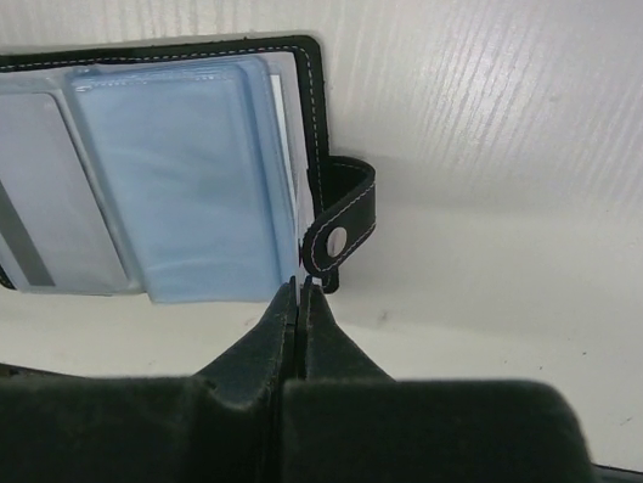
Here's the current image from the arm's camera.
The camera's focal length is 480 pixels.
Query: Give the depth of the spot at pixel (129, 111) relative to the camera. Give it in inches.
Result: 5.9 in from the camera.
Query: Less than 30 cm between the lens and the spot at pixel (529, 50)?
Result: Yes
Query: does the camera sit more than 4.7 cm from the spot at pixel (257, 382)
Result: Yes
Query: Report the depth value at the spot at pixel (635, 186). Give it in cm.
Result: Around 16.3 cm.
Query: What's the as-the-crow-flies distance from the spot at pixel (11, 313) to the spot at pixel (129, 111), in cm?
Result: Around 14.7 cm, point to point.
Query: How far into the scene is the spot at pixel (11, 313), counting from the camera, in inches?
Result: Depth: 9.2 in.
